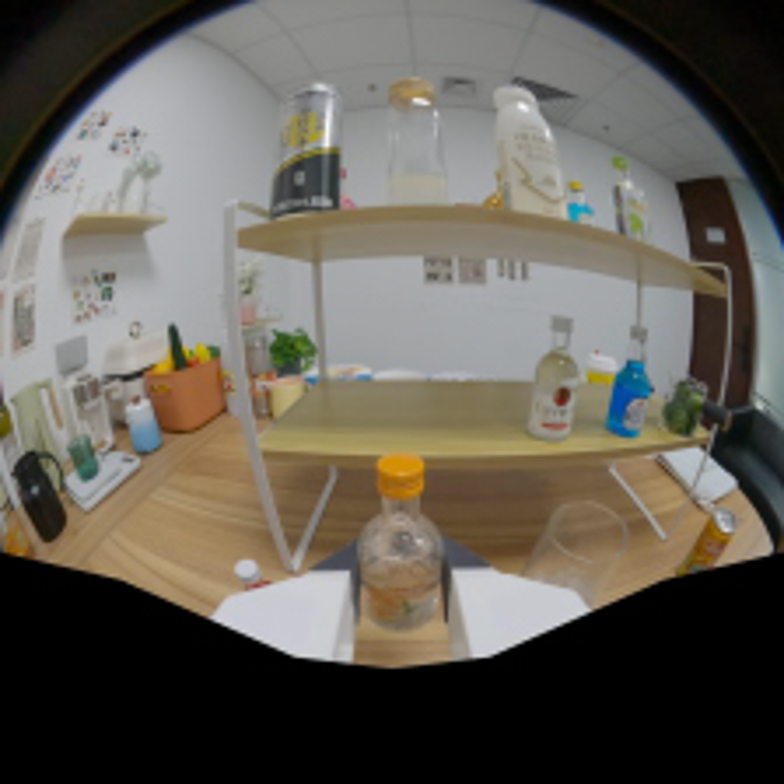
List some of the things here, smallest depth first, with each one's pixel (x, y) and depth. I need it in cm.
clear drinking glass: [579, 547], 18.5 cm
blue bottle: [631, 393], 20.2 cm
clear bottle with grey cap: [554, 397], 20.9 cm
blue bottle: [579, 211], 24.3 cm
two-tier wooden shelf: [460, 425], 26.2 cm
blue bottle: [145, 432], 48.1 cm
orange storage basket: [190, 397], 58.2 cm
green potted plant: [288, 351], 136.1 cm

